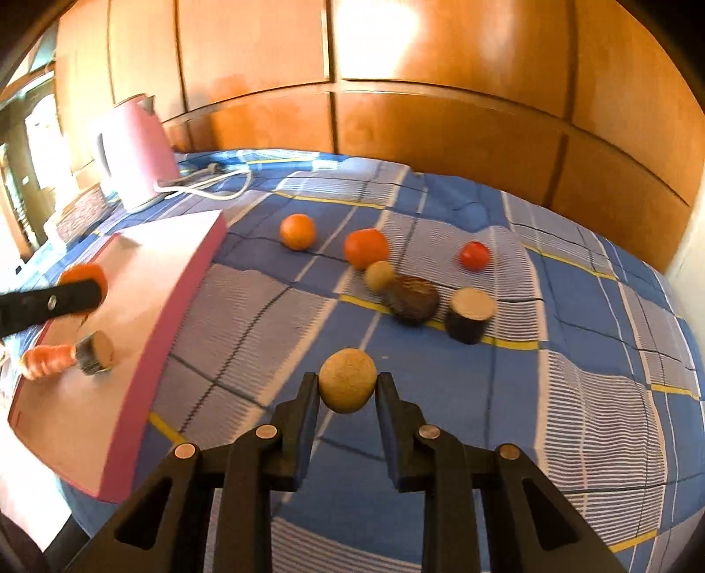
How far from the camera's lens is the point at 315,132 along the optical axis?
41.6cm

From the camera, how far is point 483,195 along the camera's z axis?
33.0 centimetres

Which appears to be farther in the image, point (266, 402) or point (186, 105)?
point (186, 105)

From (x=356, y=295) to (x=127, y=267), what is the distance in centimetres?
28.6

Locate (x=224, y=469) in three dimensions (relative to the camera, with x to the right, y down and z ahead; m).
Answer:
(-0.035, 0.047, 0.062)

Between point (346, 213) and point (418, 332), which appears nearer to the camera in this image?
point (418, 332)

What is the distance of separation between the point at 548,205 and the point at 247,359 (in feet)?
1.636

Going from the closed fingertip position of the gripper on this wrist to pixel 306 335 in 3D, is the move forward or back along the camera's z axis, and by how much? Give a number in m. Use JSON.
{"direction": "forward", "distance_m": 0.061}

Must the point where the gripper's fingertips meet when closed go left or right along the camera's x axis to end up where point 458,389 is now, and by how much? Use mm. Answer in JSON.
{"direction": "right", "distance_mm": 70}

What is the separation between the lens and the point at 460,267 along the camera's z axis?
244 mm

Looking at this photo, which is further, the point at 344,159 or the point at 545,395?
the point at 344,159

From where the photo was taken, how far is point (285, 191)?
36.0 cm

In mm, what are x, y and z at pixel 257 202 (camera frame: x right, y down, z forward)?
(-123, -145, 340)

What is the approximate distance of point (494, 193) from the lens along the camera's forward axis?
33.3 cm

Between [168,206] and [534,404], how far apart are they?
0.560 metres

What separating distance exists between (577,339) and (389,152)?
39.3 cm

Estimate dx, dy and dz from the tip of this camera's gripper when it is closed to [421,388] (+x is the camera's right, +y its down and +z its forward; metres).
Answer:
(0.046, 0.014, 0.029)

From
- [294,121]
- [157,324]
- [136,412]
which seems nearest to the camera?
[136,412]

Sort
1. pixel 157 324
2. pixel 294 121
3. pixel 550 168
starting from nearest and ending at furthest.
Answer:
pixel 157 324
pixel 550 168
pixel 294 121

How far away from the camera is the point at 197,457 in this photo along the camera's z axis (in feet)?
0.205

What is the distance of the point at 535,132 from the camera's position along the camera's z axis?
0.910ft

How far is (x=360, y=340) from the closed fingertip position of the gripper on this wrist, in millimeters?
60

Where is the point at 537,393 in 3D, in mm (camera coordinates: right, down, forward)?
(130, 59, 144)

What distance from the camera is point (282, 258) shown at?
25.5 cm

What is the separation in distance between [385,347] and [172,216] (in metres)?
0.386

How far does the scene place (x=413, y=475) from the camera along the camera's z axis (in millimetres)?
62

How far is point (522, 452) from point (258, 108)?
23.34 inches
